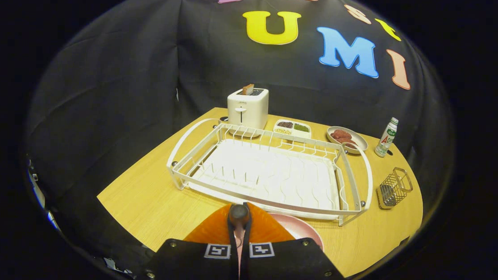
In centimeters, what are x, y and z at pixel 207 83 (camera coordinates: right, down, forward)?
(-25.4, -40.8, 81.7)

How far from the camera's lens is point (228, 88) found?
80.6 cm

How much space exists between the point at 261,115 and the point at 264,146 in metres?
0.126

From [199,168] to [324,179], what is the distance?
0.333m

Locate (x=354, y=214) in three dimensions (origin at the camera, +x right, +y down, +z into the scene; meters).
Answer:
(0.193, 0.147, 0.175)

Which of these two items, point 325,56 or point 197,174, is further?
point 325,56

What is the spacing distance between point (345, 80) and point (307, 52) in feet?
0.845

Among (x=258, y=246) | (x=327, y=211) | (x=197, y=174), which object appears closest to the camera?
(x=258, y=246)

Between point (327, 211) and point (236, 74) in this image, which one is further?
point (236, 74)

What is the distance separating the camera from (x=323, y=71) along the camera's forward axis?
619mm

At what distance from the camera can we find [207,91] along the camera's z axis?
844mm

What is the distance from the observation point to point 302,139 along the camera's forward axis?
0.413 m

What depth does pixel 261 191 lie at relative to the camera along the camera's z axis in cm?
30.5

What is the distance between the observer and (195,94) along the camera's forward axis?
87.1 centimetres

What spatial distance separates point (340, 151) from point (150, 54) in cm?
104.2

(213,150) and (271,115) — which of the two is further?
(271,115)

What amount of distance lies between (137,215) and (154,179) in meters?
0.135

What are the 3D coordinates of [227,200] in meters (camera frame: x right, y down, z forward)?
(-0.044, 0.141, 0.272)

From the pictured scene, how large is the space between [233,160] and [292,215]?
232mm

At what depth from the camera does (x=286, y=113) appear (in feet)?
2.594

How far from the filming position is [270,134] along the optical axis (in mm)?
428

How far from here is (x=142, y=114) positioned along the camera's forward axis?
2.221 ft

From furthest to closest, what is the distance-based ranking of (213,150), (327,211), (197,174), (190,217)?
(213,150)
(197,174)
(190,217)
(327,211)
